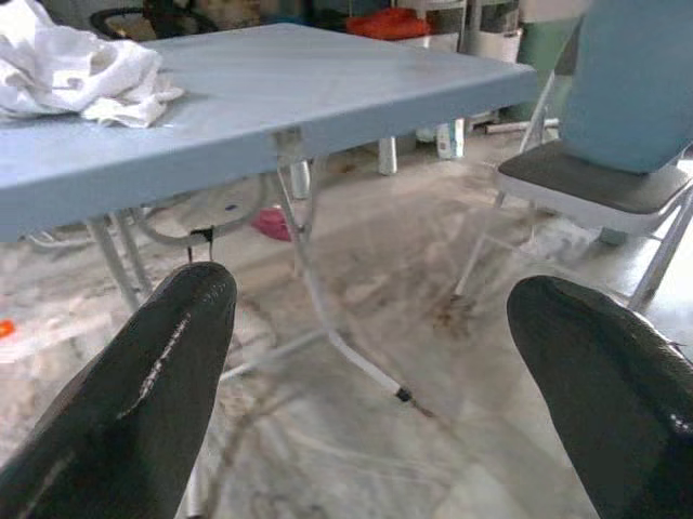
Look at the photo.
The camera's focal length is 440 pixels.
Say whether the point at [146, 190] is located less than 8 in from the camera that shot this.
no
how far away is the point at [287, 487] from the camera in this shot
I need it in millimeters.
Close to 859 mm.
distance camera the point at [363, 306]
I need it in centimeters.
The depth is 126.2 cm.
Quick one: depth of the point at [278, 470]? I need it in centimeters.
The point at [278, 470] sits about 88.6 cm away.
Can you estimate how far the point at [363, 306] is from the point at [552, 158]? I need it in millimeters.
Best guess: 627 mm.
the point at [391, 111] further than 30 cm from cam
yes
